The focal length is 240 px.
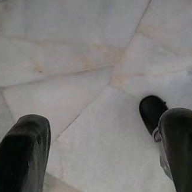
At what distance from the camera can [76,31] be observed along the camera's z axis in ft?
2.10

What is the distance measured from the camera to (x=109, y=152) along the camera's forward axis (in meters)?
0.65

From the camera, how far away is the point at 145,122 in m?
0.61

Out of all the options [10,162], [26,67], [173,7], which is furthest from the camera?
[26,67]

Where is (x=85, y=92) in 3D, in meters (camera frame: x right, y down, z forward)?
(-0.028, -0.010, 0.650)

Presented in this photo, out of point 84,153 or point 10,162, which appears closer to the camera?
point 10,162

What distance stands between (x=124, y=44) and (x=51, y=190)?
459mm

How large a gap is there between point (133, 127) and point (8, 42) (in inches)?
16.29

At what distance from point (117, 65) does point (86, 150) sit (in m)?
0.25

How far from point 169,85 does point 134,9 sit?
0.686ft

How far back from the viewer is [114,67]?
63.5 cm

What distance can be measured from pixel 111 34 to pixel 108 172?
36.9 cm

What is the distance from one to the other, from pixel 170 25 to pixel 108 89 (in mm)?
219

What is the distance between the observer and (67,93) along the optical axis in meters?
0.66

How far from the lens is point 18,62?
0.67m

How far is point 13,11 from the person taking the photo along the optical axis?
66.0 centimetres

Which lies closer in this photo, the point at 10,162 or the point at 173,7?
the point at 10,162

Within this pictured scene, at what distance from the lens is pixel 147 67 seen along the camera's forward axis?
2.050 feet

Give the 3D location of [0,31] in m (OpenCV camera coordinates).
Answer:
(-0.265, -0.178, 0.671)

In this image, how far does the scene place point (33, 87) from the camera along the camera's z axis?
0.67 metres

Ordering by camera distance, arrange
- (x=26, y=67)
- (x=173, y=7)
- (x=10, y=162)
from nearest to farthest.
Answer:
(x=10, y=162) < (x=173, y=7) < (x=26, y=67)

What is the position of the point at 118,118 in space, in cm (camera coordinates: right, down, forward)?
(6.0, 6.0, 64.1)
